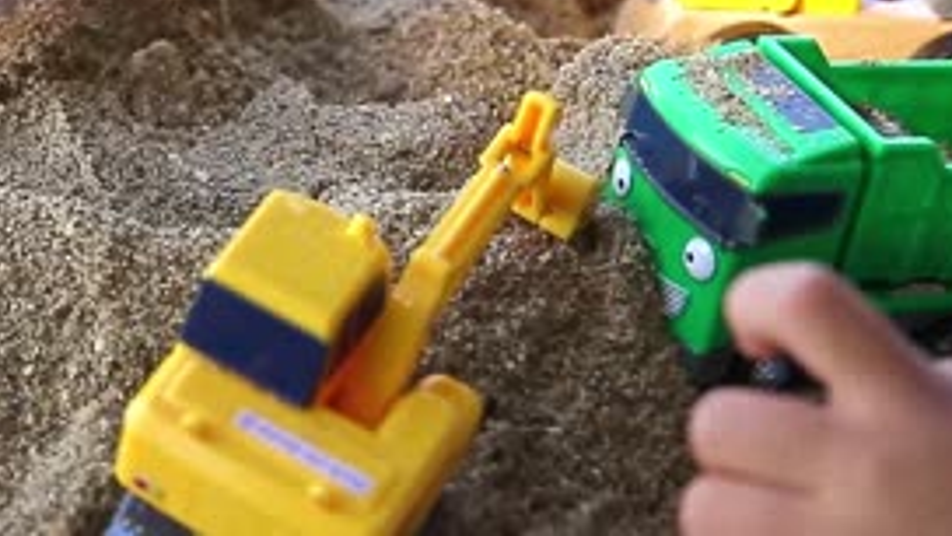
depth to the loader hydraulic arm at <460, 253> - 0.536 metres
